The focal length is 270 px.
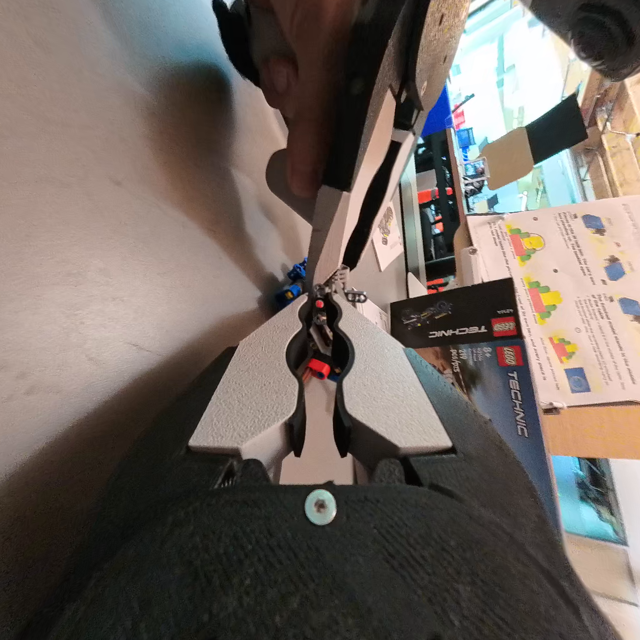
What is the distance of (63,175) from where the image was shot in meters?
0.091

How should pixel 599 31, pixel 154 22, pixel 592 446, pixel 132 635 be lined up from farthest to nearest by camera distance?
pixel 592 446 > pixel 154 22 > pixel 599 31 > pixel 132 635

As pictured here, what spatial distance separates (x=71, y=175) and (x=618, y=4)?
18.8 cm

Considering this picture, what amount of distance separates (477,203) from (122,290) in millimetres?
5662

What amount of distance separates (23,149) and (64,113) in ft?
0.071

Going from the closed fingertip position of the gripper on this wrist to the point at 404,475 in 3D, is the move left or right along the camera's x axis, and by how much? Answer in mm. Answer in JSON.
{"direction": "right", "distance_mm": 19}

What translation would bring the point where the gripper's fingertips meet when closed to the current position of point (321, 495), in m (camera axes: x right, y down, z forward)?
(0.000, 0.048, -0.101)

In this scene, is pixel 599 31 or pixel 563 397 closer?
pixel 599 31

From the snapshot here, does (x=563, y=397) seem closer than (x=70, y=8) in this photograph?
No

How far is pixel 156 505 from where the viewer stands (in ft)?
0.174

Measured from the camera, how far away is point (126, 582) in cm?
4.1

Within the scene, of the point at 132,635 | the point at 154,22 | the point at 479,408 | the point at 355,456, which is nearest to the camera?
the point at 132,635

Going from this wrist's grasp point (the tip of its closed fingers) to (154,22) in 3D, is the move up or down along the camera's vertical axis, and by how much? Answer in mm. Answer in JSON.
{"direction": "up", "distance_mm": 126}

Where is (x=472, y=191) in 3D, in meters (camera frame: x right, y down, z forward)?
(1.184, -0.998, 2.090)

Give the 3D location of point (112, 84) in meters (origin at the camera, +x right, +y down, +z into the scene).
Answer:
(-0.083, -0.095, 0.108)

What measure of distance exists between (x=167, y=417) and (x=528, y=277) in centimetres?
46.5

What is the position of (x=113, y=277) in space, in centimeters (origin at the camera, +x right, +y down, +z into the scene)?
(-7.6, -1.6, 9.9)

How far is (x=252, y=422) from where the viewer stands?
6.9 cm

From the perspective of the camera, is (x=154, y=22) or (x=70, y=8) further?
(x=154, y=22)

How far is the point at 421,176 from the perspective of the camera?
8.090ft

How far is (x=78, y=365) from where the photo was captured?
0.087 metres

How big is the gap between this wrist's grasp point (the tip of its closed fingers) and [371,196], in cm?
7.3

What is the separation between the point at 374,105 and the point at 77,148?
0.109 metres

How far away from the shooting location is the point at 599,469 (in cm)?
492.5

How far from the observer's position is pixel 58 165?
90mm

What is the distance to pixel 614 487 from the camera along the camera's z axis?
187.64 inches

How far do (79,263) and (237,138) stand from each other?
0.398 feet
